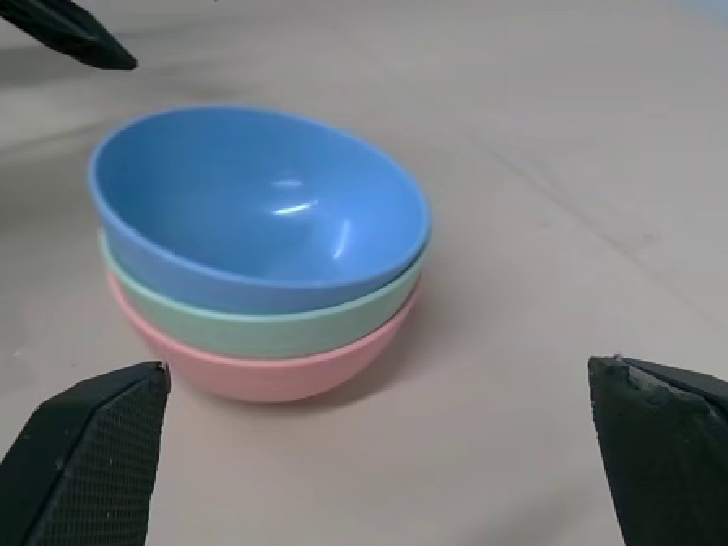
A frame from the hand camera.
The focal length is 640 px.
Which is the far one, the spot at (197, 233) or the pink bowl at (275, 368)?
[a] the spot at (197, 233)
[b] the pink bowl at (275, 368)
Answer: [a] the spot at (197, 233)
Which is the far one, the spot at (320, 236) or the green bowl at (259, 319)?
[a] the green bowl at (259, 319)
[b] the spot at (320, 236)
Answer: [b] the spot at (320, 236)
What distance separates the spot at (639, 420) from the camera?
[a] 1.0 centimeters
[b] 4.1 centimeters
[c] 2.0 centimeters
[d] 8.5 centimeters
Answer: [d] 8.5 centimeters
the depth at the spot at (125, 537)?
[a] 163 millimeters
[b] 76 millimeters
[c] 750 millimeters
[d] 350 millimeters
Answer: [b] 76 millimeters
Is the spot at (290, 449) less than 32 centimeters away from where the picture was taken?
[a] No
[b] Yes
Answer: [b] Yes
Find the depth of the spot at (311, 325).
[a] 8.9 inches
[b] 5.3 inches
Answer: [a] 8.9 inches
